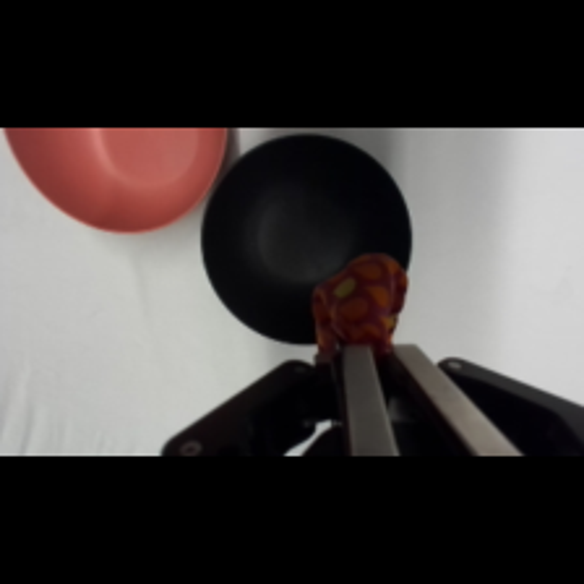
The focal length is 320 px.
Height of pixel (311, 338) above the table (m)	0.056
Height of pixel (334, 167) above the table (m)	0.026
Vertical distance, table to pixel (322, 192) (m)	0.000
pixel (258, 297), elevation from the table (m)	0.028
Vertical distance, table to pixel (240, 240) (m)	0.016
